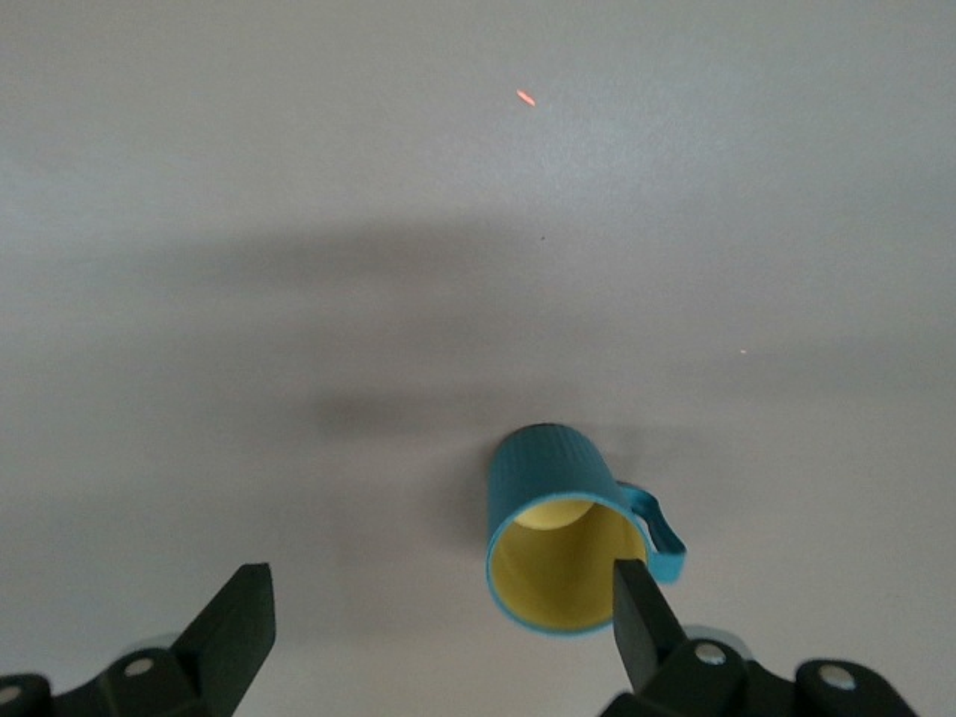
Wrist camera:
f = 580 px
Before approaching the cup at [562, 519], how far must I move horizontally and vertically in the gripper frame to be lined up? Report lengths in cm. right: 6.4 cm and down: 6.5 cm
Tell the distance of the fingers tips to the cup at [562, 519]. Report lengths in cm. 22.0 cm
